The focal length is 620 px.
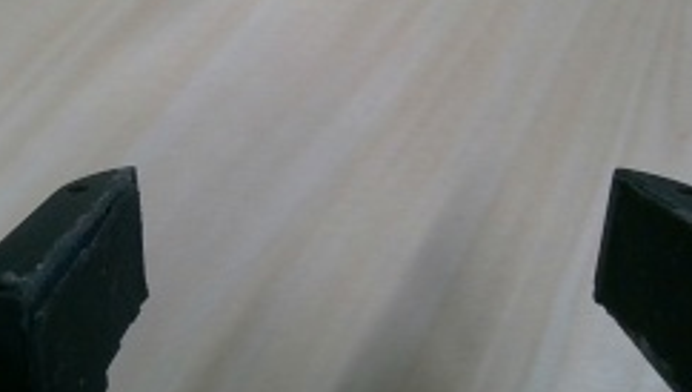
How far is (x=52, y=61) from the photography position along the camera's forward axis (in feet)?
0.519

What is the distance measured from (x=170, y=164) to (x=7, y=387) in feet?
0.296

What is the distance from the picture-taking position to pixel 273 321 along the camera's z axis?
0.447 feet

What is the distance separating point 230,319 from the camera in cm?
13.5

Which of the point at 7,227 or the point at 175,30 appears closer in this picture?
the point at 7,227

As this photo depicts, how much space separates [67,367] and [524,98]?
13.8 cm

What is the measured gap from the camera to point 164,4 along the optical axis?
0.171 m

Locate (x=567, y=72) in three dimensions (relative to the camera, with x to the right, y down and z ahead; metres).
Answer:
(0.063, -0.035, 0.177)

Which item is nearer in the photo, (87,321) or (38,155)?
(87,321)

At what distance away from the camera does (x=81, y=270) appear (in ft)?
0.237

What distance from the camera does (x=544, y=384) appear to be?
0.137 metres

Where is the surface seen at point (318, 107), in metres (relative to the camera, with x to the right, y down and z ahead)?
(-0.007, -0.023, 0.162)

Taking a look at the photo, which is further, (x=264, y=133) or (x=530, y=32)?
(x=530, y=32)

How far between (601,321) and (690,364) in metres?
0.065

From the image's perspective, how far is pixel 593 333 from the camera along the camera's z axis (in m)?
0.144

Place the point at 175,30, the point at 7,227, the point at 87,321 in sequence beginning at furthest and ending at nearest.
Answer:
the point at 175,30 → the point at 7,227 → the point at 87,321

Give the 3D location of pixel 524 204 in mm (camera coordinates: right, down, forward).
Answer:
(44, 2, 157)

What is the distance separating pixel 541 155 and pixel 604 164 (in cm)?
1.7

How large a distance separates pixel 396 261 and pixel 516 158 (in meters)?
0.044

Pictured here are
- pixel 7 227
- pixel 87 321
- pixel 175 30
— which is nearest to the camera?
pixel 87 321

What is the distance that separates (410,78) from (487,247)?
0.051 meters

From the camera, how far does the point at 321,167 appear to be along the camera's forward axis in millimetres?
154

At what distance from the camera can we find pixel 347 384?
0.434ft
